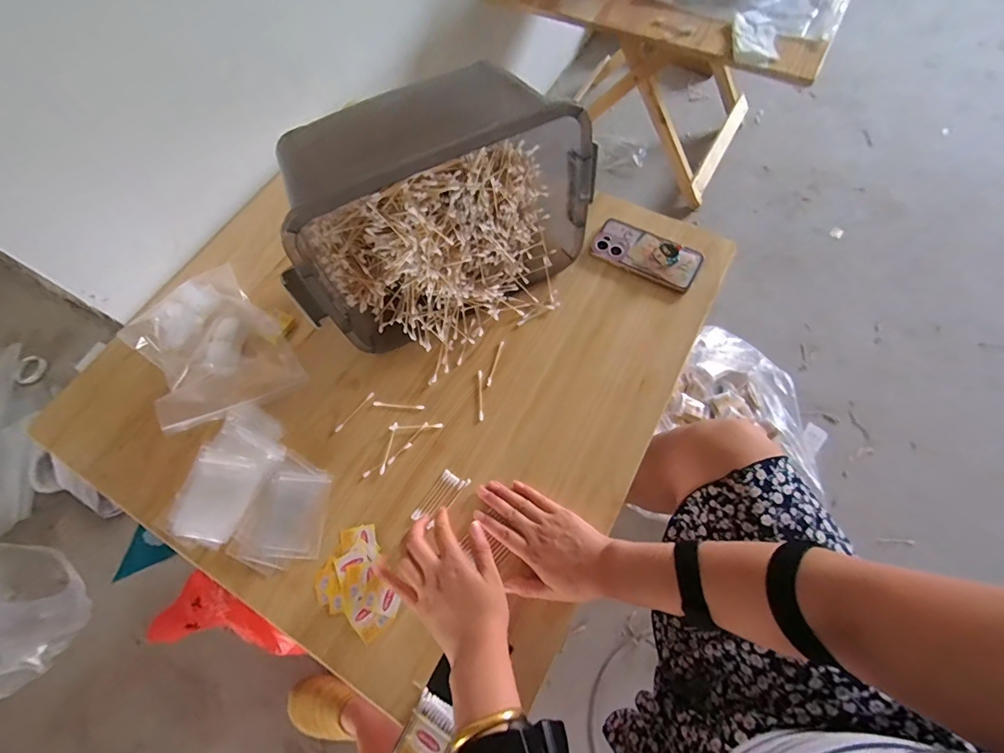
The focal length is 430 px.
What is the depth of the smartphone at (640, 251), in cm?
67.0
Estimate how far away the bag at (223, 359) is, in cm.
61.6
